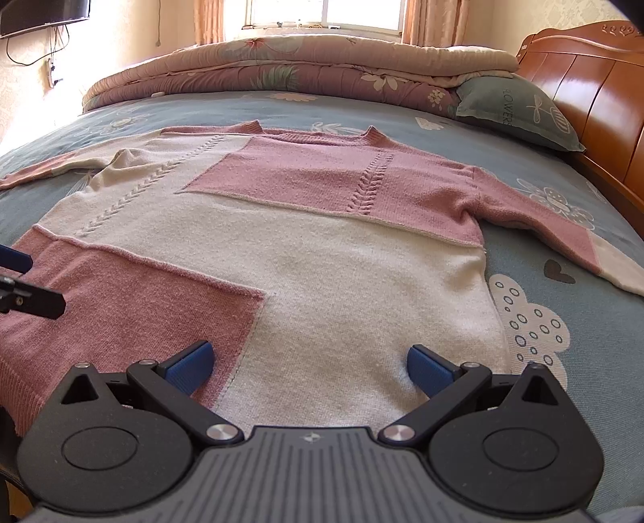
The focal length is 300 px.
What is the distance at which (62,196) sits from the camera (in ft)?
0.927

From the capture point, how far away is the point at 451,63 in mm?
706

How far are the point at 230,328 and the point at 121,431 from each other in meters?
0.110

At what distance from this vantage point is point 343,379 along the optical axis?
0.141 m

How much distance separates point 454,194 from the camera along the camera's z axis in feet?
0.901

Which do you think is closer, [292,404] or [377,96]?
[292,404]

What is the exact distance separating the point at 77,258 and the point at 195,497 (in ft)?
0.777

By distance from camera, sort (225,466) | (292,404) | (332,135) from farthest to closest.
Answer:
(332,135) → (292,404) → (225,466)

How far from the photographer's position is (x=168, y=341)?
149 millimetres

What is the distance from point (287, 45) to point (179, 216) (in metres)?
0.914

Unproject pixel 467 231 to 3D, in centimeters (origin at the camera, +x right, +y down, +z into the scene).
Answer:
(13.7, -3.9, 23.7)

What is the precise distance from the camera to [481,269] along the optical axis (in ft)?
0.683

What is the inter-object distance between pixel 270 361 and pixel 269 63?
1.053m

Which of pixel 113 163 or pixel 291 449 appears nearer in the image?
pixel 291 449

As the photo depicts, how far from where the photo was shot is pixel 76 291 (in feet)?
0.550

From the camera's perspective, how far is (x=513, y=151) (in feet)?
1.846

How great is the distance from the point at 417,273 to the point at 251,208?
5.66 inches

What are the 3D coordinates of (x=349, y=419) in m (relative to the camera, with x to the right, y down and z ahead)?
(0.018, 0.065, 0.125)

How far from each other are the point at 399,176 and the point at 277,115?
0.387 metres

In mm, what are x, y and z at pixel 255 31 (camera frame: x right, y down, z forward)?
(-489, -2163, 1958)

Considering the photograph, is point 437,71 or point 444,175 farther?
point 437,71

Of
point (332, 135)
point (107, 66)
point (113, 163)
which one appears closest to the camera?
point (113, 163)

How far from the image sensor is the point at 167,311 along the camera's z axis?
0.535 feet
